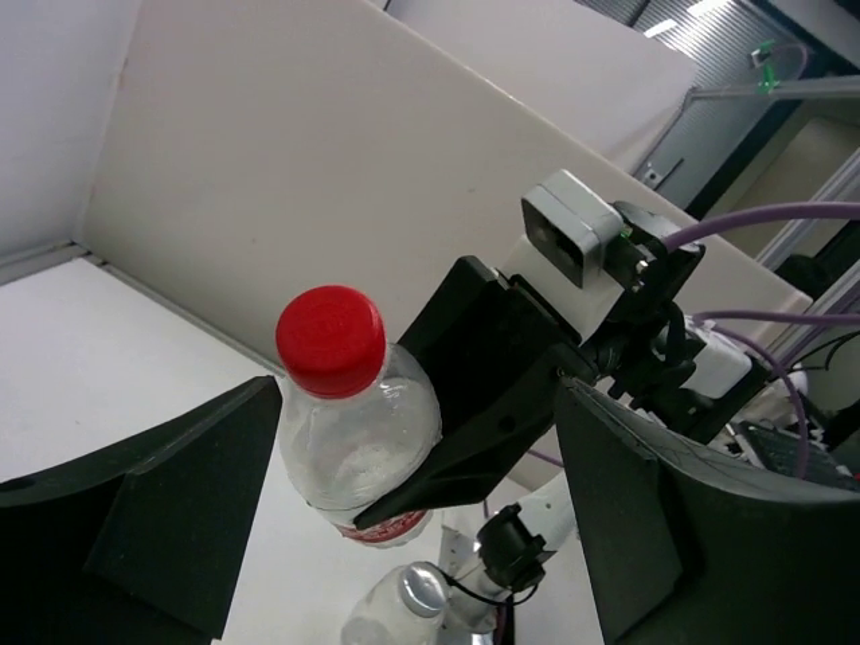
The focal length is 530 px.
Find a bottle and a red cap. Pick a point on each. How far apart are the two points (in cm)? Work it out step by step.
Bottle: pixel (401, 612), depth: about 51.3 cm
Red cap: pixel (329, 335), depth: about 15.5 cm
Gap across the image: about 28.0 cm
Depth gap = 51.3 - 15.5 = 35.8 cm
Total distance = sqrt(gap across the image^2 + depth gap^2) = sqrt(28.0^2 + 35.8^2) = 45.4 cm
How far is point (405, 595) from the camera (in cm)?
51.2
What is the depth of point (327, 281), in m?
0.895
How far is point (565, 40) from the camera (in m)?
1.703
